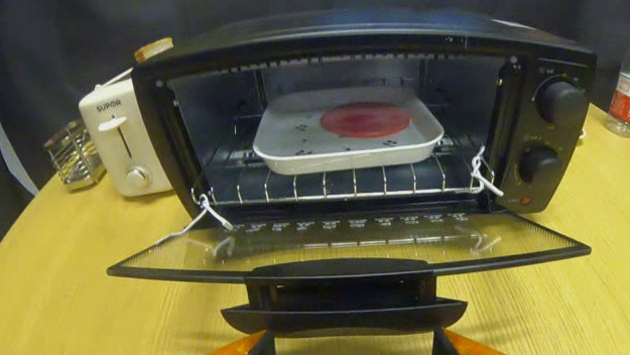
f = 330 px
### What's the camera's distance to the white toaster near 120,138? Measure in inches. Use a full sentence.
The depth of the white toaster near 120,138 is 13.0 in.

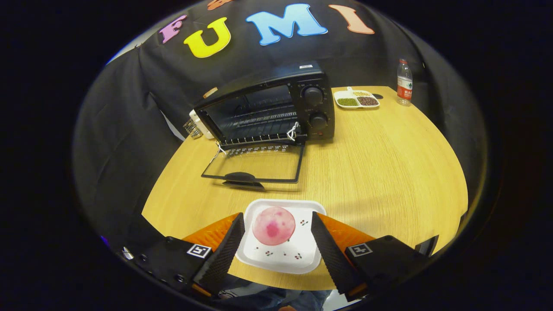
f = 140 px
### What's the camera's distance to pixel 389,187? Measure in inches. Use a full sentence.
The depth of pixel 389,187 is 8.1 in.

